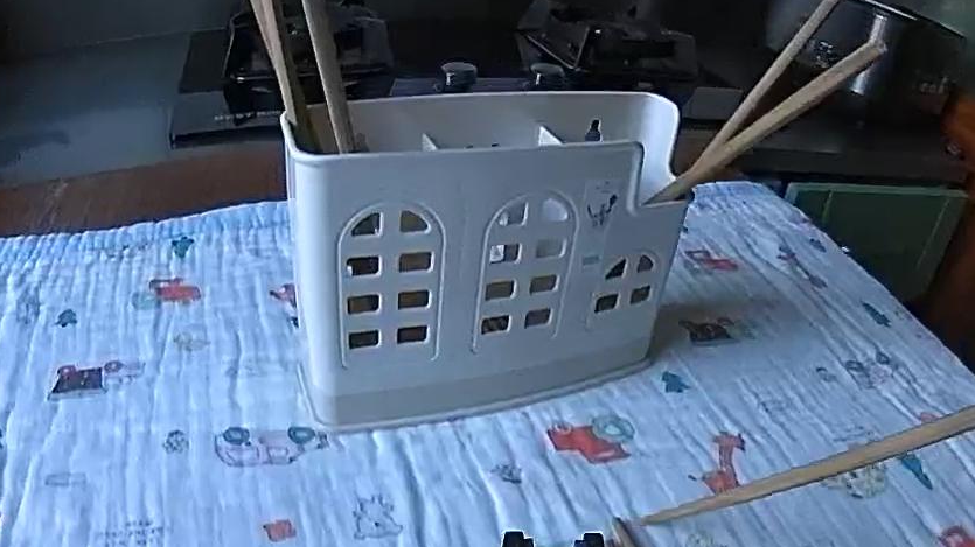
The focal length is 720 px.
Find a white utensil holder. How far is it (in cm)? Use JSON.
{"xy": [485, 250], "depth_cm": 30.6}
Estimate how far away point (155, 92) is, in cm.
69.8
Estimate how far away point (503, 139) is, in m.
0.342
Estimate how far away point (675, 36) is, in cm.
94.1
